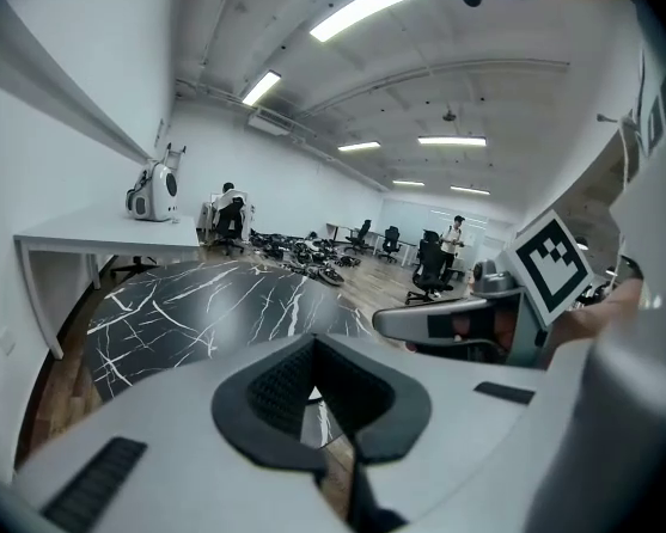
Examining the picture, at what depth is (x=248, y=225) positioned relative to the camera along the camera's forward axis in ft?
8.929

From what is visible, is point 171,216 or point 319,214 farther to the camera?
point 319,214

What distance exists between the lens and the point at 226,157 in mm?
3369

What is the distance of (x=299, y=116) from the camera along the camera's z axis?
11.556ft

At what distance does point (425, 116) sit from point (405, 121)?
1.725ft

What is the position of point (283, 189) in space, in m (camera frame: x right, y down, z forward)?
(-1.362, -2.168, 4.651)

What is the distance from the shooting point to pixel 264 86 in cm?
183.9

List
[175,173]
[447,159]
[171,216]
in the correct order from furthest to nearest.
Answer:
[447,159]
[175,173]
[171,216]

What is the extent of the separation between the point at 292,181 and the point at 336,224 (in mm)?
2277

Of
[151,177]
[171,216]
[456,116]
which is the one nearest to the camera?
[151,177]

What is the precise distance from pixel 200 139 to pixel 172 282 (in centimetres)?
446.8

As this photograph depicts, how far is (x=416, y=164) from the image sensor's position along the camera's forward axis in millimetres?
5651

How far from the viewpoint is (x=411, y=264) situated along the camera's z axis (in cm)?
586.4

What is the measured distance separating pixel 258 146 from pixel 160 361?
5062mm

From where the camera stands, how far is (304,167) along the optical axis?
4842 millimetres

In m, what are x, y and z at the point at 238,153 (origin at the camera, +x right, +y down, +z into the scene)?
(-2.277, -2.742, 3.522)

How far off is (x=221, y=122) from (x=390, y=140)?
461.9cm

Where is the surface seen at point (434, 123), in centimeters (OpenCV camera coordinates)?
(242.0, -315.5, 312.8)

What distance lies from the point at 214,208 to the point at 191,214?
135.7cm

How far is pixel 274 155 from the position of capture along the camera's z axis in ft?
13.577

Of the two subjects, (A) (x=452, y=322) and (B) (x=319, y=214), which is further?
(B) (x=319, y=214)

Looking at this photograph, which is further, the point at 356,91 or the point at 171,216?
the point at 356,91

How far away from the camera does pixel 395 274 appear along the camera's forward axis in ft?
14.690
